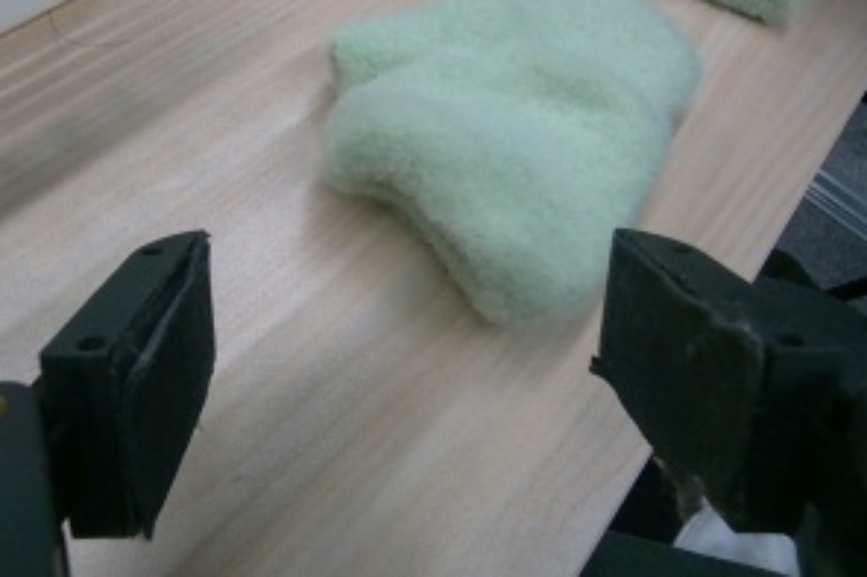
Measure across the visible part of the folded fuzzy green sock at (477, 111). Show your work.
Physical size ≈ 8.5 cm
Opposite edges: (335, 42), (646, 194)
Size in pixels = sqrt((646 - 335)^2 + (194 - 42)^2) = 346 px
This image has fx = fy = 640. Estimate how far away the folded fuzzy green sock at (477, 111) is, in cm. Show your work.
Depth = focal length * physical size / size in pixels = 640 * 8.5 / 346 = 15.7 cm
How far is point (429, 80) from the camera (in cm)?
15.1
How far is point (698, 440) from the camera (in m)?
0.074
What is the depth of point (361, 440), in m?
0.124
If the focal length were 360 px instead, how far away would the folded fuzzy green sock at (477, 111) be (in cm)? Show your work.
Depth = focal length * physical size / size in pixels = 360 * 8.5 / 346 = 8.8 cm
